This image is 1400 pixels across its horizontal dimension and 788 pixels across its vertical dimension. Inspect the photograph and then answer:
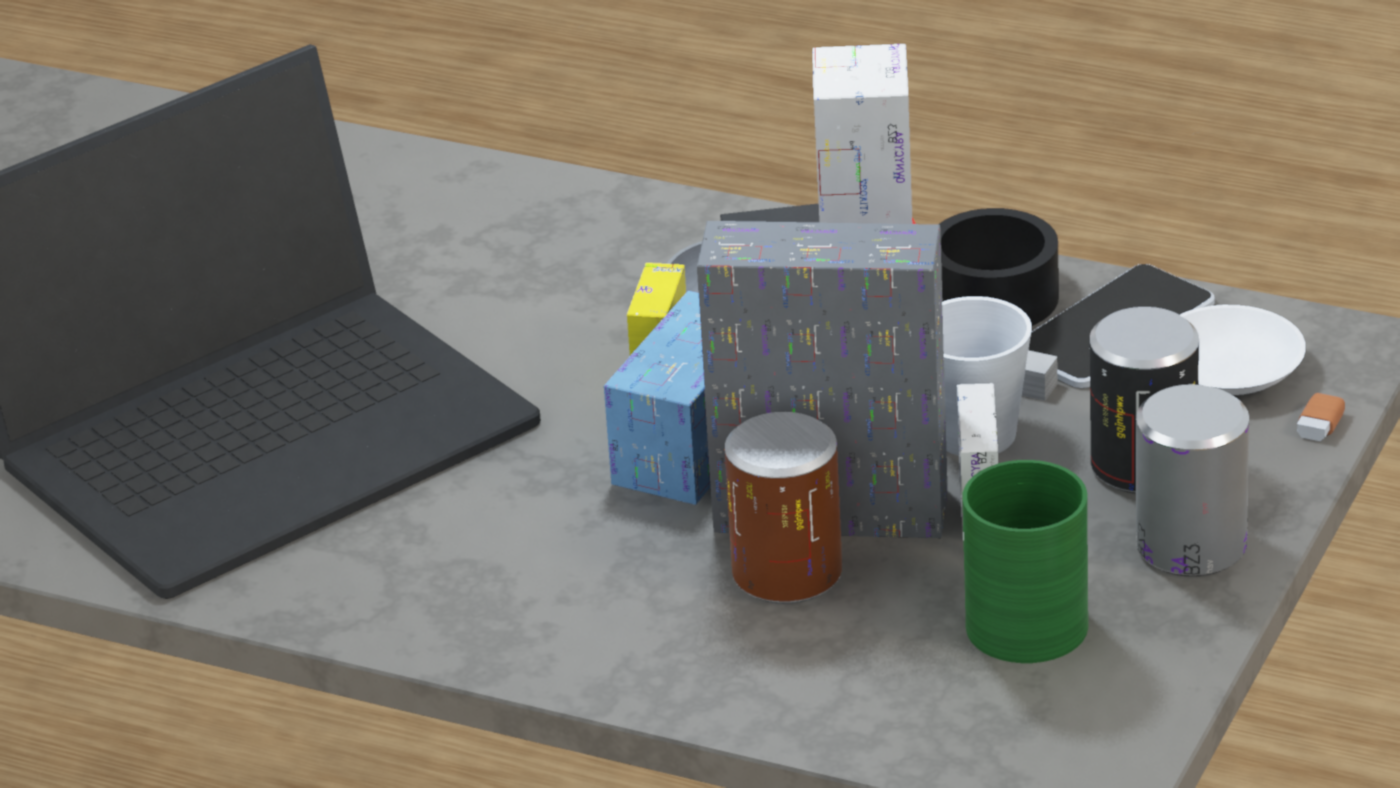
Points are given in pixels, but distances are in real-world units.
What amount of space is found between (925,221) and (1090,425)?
207.6 centimetres

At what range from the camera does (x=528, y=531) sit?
10.326 ft

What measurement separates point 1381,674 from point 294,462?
1.60 meters

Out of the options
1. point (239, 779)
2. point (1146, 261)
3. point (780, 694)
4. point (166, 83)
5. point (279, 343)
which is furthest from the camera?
point (166, 83)

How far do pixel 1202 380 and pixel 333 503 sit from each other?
62.0 cm

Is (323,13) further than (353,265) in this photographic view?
Yes

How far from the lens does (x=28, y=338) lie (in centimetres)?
322.8

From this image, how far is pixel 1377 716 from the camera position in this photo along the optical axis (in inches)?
174.08

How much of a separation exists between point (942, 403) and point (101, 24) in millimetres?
2800

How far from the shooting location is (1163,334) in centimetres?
310.9

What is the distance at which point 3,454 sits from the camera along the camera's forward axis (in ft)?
10.62

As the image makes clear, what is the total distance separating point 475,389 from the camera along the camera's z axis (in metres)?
3.27

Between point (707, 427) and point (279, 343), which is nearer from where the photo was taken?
point (707, 427)

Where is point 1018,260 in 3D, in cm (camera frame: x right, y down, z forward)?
(23.4, -9.8, 338.1)

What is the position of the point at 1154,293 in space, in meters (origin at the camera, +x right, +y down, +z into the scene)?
(0.330, -0.073, 3.340)

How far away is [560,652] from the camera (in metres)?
3.03

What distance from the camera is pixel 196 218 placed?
328.8 centimetres

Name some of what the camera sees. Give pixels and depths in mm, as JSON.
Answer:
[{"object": "box", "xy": [833, 357], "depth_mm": 3042}, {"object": "can", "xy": [1129, 378], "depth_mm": 3090}]
